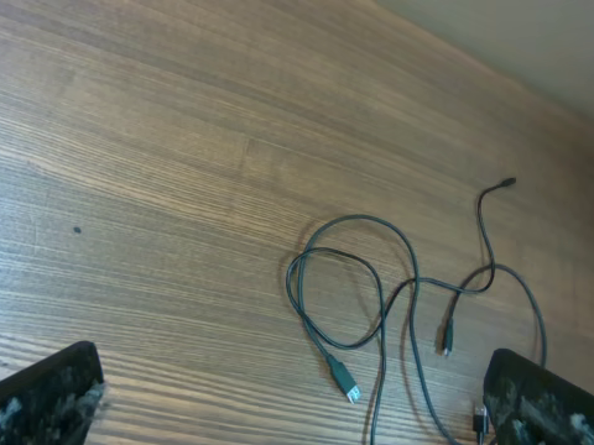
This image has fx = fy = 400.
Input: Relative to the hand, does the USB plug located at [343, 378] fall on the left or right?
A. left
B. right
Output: B.
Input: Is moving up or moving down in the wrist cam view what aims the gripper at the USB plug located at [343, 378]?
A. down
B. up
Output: A.
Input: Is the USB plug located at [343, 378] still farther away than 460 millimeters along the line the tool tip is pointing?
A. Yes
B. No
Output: B.
